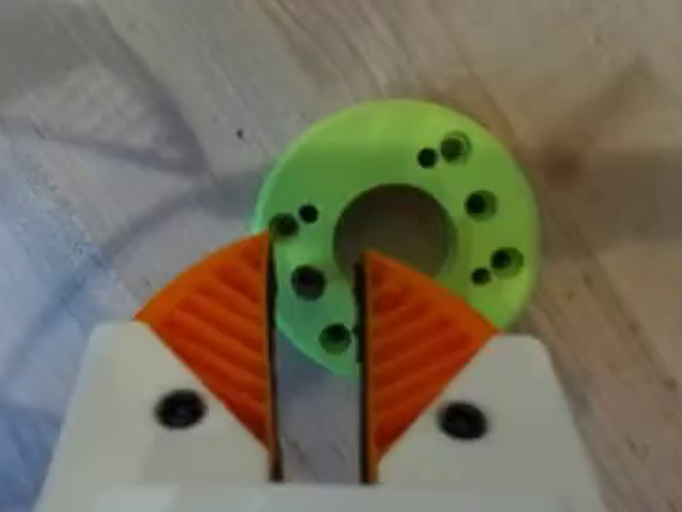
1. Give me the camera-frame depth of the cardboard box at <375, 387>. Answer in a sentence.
No cardboard box in view, so I can't say.
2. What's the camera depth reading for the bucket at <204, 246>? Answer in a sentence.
I can't find the bucket in this picture.
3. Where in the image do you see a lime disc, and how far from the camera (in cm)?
<421, 223>, 22.5 centimetres
